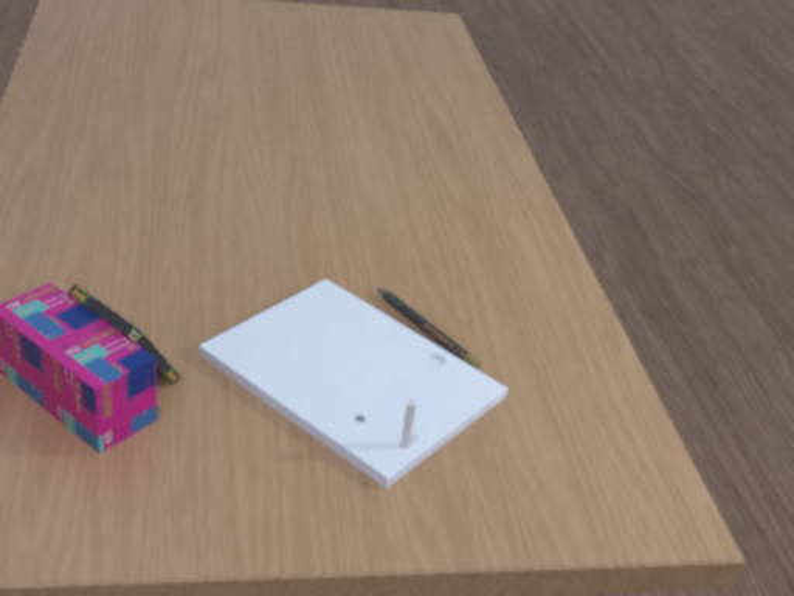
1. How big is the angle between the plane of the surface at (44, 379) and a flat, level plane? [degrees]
90°
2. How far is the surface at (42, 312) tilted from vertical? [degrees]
90°
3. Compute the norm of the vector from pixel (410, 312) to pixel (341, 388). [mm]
121 mm
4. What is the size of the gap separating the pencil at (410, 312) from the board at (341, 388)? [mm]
4 mm
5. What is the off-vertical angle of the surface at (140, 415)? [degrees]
0°
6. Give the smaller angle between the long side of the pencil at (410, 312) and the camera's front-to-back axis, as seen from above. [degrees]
45°
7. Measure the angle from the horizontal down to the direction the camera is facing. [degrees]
35°
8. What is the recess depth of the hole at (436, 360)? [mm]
3 mm
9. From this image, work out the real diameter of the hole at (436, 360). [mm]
15 mm
